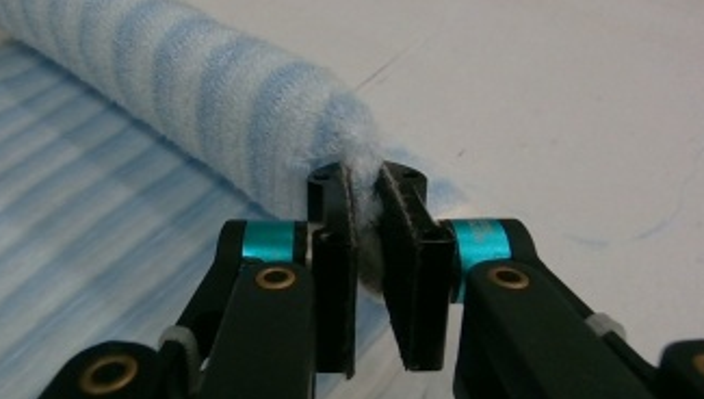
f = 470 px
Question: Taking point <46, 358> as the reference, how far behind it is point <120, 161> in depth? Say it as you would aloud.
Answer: fifty-one millimetres

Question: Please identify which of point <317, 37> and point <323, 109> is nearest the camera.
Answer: point <323, 109>

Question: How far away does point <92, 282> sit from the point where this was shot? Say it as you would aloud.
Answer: one hundred fifty-nine millimetres

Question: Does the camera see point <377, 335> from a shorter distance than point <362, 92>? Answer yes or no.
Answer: yes

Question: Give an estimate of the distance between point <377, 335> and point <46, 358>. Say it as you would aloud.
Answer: one hundred six millimetres

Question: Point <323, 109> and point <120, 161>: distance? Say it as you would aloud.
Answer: one hundred thirty-two millimetres

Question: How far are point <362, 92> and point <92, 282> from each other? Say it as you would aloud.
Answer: one hundred forty-one millimetres

